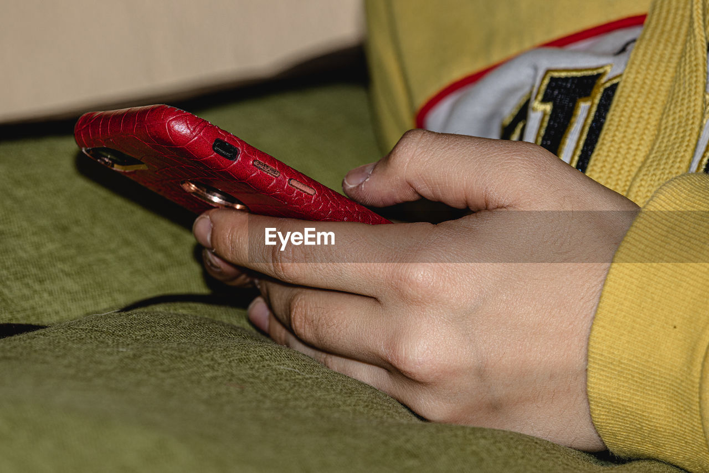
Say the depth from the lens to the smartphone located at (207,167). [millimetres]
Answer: 322 millimetres from the camera.
